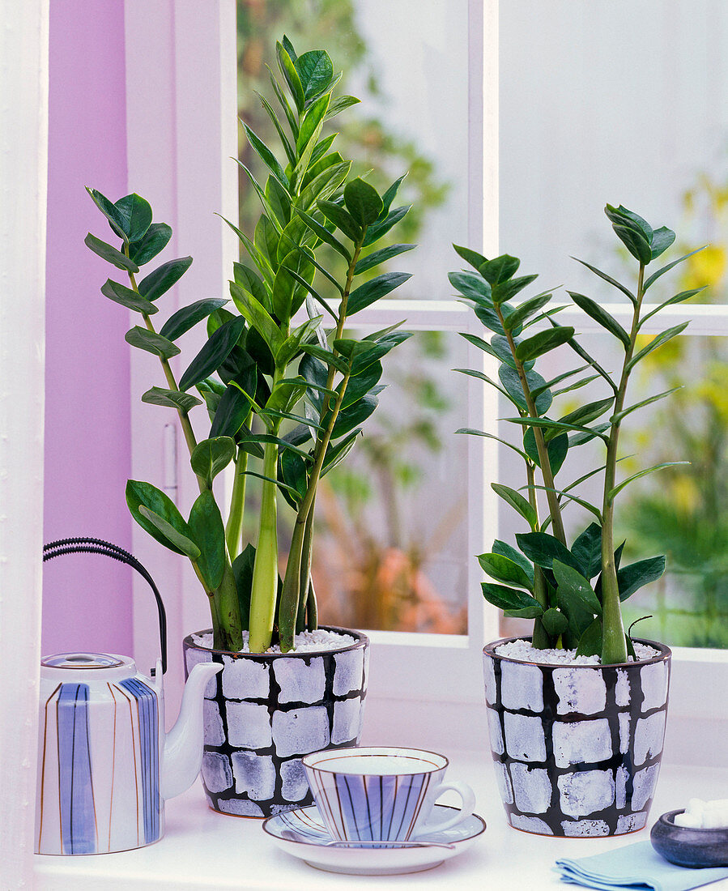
**Question:** Distance from camera to the teacup seen at (382,793): does it exceed 60 cm? Return a boolean.
**Answer:** True

**Question:** What is the Euclidean distance between the black and white checkered pot seen at (576,741) and the teacup seen at (382,793)?
**Answer:** Approximately 14.7 cm

**Question:** Please report the distance between the lens and the blue striped teapot seen at (112,748).
**Answer:** Approximately 107.9 cm

**Question:** whether the teapot lid seen at (81,660) is farther from the viewer than the surface at (249,123)
Return a boolean.
**Answer:** False

**Question:** Distance of the black and white checkered pot seen at (576,741) from the lens?
**Answer:** Approximately 110.5 cm

**Question:** Give the depth of the surface at (374,731) relative to the camera.
**Answer:** Approximately 139.7 cm

**Question:** I'd like to know the distance between the blue striped teapot seen at (112,748) and the teapot lid seen at (81,660).
**Answer:** Approximately 7.1 cm

**Question:** What depth does the camera see the white saucer seen at (368,860) at?
**Answer:** Approximately 104.6 cm

